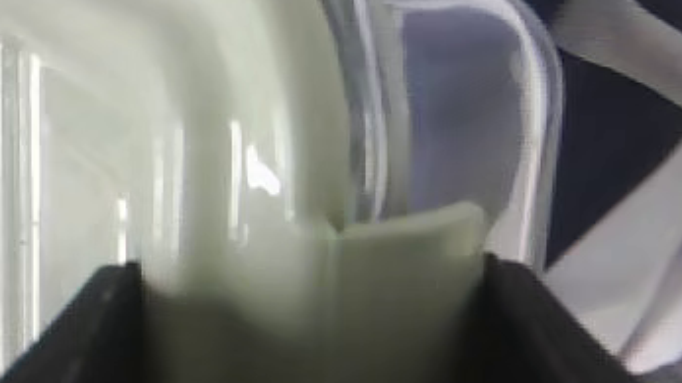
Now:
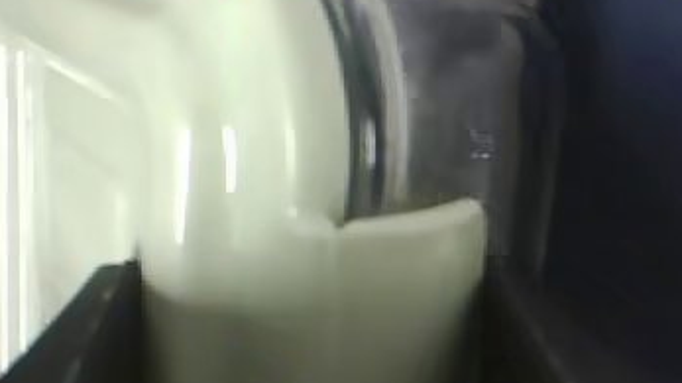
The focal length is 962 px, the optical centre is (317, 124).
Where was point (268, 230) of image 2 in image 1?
moved
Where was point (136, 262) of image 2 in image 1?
moved
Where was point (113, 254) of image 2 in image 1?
moved
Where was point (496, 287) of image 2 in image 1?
on the gripper
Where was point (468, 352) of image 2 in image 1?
on the gripper
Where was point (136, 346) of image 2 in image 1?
on the gripper
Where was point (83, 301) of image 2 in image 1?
on the gripper
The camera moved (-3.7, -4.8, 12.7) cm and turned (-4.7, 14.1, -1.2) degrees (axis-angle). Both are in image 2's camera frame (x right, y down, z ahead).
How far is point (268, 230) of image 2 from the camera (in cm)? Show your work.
Match in image 1: it moved, so can't triangulate
Depth by eye ≈ 9.7 cm
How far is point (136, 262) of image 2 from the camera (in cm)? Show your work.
Match in image 1: it moved, so can't triangulate
Depth by eye ≈ 11.3 cm
